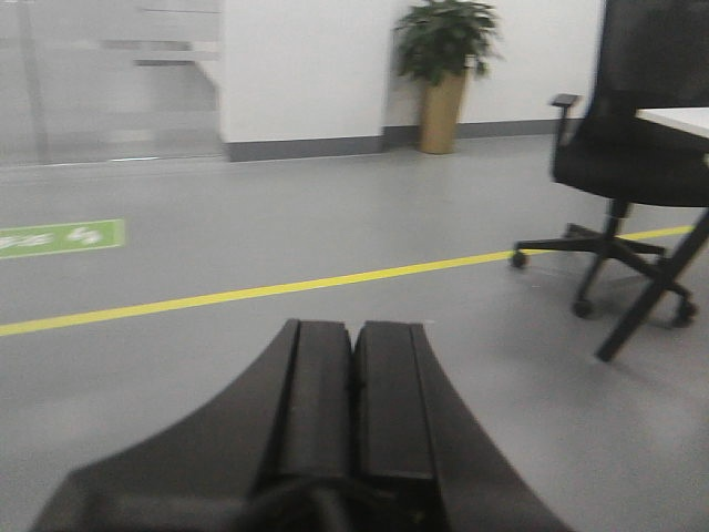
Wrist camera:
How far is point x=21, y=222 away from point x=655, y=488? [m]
2.39m

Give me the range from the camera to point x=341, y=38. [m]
3.23m

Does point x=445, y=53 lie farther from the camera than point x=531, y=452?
yep

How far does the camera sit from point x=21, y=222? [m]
2.29m

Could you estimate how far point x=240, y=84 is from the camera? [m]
3.12m

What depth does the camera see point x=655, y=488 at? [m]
1.22m

